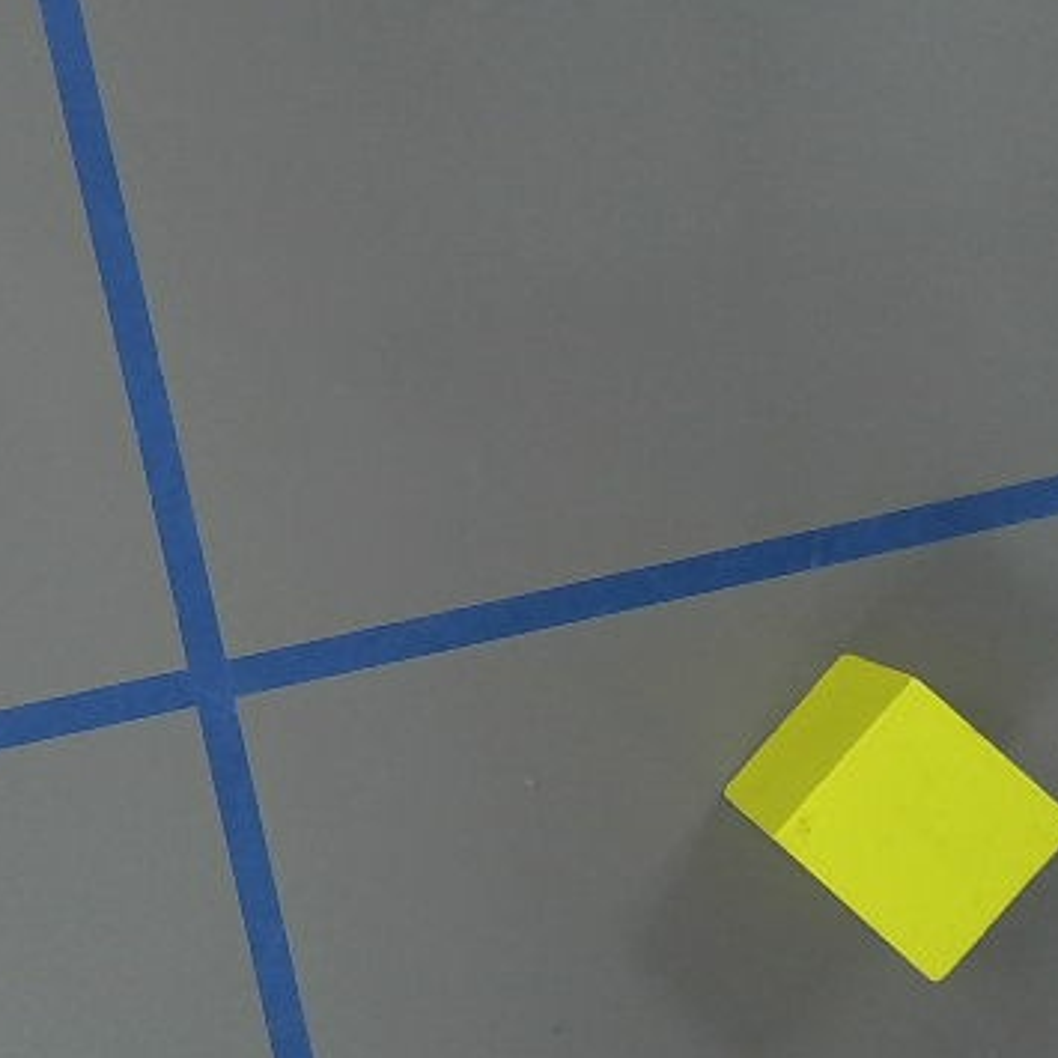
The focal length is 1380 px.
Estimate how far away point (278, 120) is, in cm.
35.4
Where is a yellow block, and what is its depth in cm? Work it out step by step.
Pixel: (874, 785)
Edges: (828, 889), (971, 729)
Span in pixels = √((971 − 828)² + (889 − 729)²) = 215 px
Real span ≈ 4.8 cm
Distance from the camera = focal length × real span / span in pixels = 1380 × 4.8 / 215 = 30.8 cm
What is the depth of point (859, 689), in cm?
33.4
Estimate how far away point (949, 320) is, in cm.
35.7
